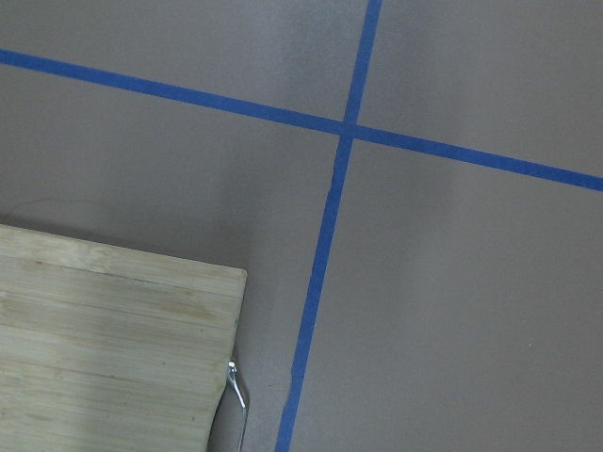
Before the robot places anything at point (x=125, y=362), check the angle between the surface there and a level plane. 0°
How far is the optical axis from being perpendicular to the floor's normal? 87°
